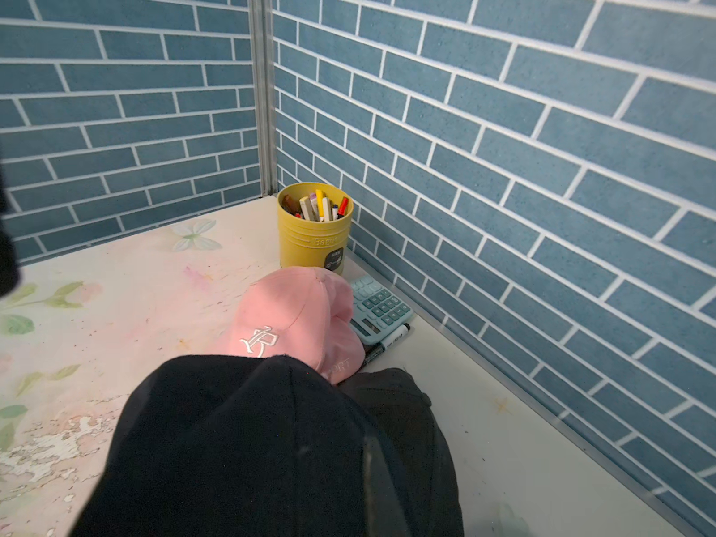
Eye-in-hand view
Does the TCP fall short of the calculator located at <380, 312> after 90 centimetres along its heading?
No.
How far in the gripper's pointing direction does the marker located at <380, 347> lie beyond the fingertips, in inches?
12.4
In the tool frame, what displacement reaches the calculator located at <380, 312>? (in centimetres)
right: 4.3 / down: 18.9 / forward: 37.2
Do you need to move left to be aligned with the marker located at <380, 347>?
No.
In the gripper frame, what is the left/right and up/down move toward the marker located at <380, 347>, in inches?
right: 1.6 / down: 8.4
